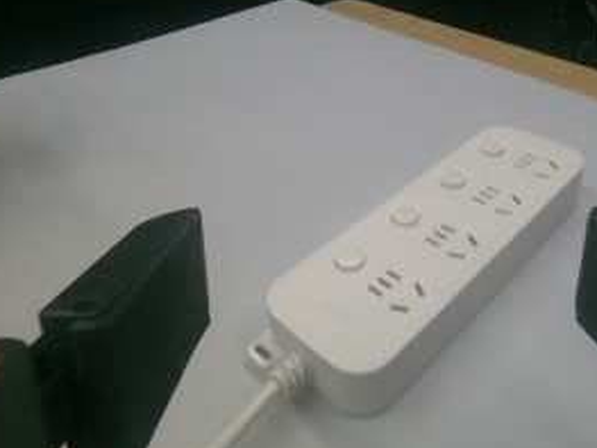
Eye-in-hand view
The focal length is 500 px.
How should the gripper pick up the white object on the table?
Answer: Grip it across its narrow sides, keeping the jaws clear of the cord.
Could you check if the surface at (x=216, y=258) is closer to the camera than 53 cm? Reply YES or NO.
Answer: YES
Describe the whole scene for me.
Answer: A white power strip with four buttons and four sets of socket slots lies at an angle on a pale table surface. Its white cord runs off toward the bottom of the picture. Dark gripper jaws show at the left and right edges, and the background is dark with a strip of wood colour at the top right.
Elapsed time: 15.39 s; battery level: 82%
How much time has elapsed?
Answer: The elapsed time is 15.39 s.
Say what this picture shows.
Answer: A white power strip with its cord lies on a pale surface between the dark jaws of a gripper.
